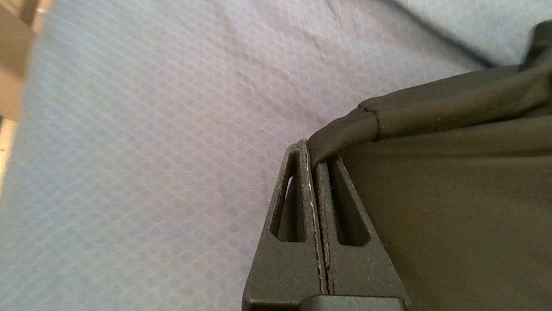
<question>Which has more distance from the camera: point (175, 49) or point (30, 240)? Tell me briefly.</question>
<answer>Point (175, 49), by depth.</answer>
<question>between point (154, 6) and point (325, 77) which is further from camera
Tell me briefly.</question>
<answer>That's point (154, 6).</answer>
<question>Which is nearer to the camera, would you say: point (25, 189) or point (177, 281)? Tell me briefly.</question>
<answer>Point (177, 281) is closer.</answer>
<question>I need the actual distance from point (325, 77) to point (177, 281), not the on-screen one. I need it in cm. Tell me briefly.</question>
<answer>About 16 cm, straight-line.</answer>
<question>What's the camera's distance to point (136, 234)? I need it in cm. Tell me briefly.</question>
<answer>Approximately 18 cm.</answer>
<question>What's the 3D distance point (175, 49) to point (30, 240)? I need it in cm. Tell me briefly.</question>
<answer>16 cm or so.</answer>
